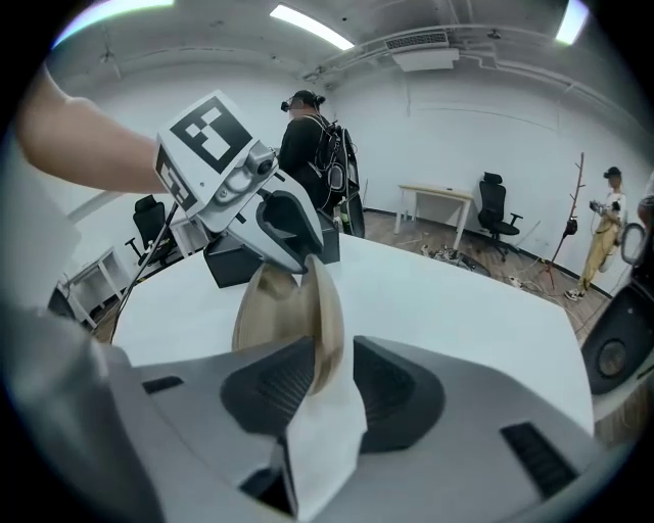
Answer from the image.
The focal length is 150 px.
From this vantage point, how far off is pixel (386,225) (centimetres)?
278.6 centimetres.
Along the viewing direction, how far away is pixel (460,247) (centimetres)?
191.8 centimetres.
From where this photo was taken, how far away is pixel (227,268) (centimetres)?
24.2 centimetres.
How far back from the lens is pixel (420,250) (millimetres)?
1939 millimetres.
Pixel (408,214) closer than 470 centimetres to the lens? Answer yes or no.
Yes.
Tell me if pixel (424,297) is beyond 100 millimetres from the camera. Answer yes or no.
Yes.
